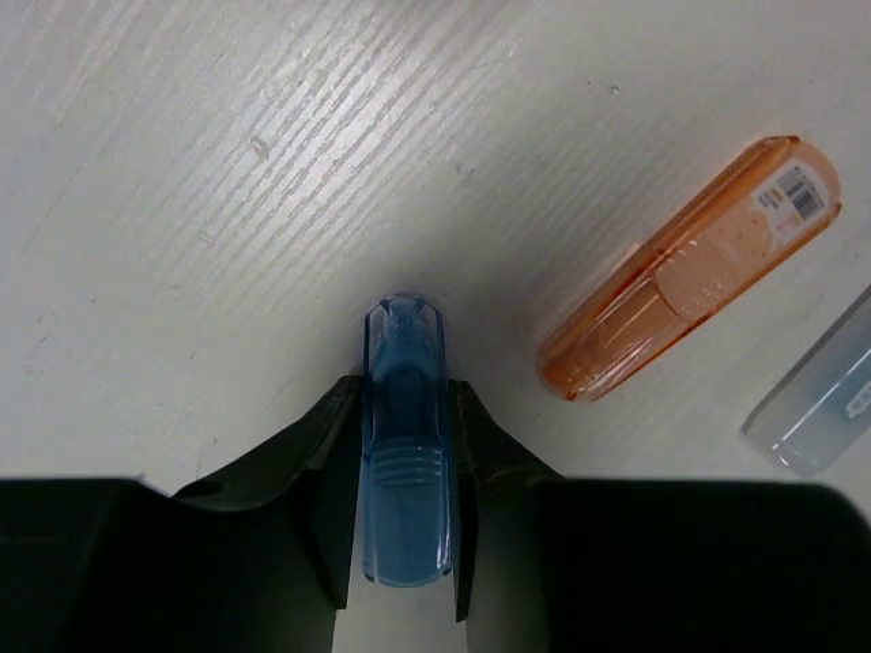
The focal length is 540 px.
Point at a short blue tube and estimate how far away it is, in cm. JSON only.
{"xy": [406, 407], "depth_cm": 13.7}
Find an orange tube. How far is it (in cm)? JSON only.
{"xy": [687, 268], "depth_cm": 13.1}
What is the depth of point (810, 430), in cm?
14.5
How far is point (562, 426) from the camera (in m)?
0.155
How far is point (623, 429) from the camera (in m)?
0.156
